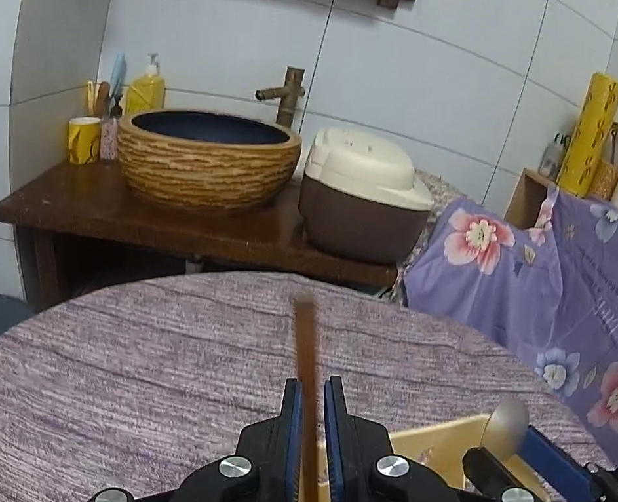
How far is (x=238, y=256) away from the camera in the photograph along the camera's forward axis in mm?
675

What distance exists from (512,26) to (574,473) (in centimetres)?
117.8

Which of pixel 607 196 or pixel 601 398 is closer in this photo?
pixel 601 398

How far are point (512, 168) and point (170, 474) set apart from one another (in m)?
1.206

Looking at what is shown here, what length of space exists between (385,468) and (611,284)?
0.902 metres

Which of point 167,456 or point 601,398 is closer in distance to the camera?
point 167,456

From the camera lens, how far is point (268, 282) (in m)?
0.566

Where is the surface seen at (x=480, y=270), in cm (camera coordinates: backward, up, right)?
(-69.0, -3.1, 31.3)

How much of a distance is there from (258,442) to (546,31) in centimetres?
130.7

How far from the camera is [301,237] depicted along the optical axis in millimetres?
735

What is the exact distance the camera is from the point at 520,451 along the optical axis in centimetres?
16.6

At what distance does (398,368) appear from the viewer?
46.0 centimetres

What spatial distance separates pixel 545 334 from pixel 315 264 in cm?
56.8

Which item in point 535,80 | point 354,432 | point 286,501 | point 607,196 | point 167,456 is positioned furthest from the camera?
point 535,80

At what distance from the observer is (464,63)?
38.40 inches

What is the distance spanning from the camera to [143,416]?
1.044ft

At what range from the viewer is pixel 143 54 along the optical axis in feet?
3.015

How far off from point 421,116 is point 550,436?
2.926 feet

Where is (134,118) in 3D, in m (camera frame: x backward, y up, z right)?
(-0.759, 0.284, -0.364)

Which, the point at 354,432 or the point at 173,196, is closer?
the point at 354,432

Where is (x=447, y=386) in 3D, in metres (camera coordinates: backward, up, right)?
(-0.445, -0.161, 0.168)

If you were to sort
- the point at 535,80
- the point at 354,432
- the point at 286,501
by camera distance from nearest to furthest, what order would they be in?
1. the point at 286,501
2. the point at 354,432
3. the point at 535,80

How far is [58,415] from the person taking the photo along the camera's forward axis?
0.952 feet
